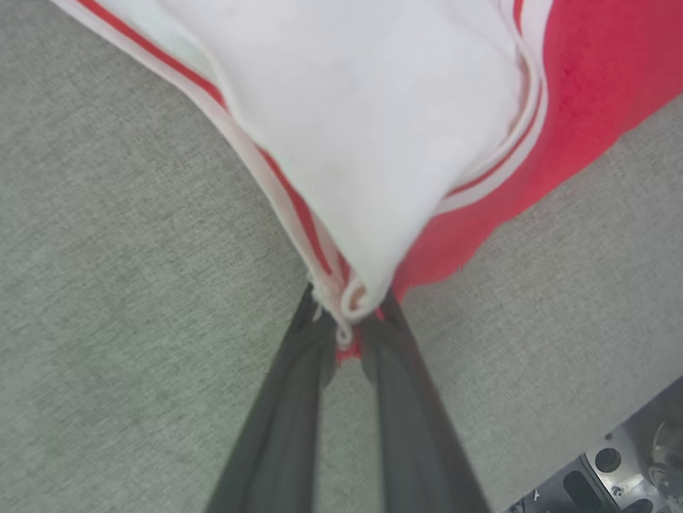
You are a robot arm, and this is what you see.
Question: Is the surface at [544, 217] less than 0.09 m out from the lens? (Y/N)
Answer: N

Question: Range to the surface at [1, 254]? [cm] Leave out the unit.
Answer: 12.4

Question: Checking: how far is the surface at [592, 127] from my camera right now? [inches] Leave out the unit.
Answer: 4.6

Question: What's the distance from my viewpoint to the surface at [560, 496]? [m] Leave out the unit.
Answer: 0.378

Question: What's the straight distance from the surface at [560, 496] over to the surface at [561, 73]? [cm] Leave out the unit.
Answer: 44.7

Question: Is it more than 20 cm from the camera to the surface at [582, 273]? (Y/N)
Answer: N

